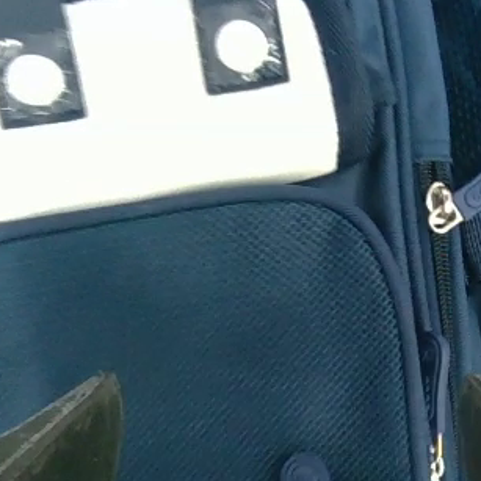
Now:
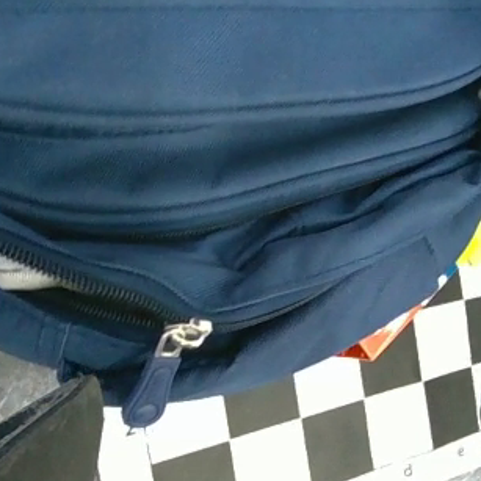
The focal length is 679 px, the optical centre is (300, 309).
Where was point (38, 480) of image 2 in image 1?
on the gripper
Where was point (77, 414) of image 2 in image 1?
on the gripper
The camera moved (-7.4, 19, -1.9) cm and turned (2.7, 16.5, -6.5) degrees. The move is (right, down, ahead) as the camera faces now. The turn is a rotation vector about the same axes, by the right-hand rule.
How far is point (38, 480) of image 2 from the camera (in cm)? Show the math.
Same point in image 1: it moves with the camera, so can't triangulate
Estimated depth ≈ 10.7 cm
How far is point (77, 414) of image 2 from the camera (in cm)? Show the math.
Same point in image 1: it moves with the camera, so can't triangulate
Estimated depth ≈ 12.6 cm
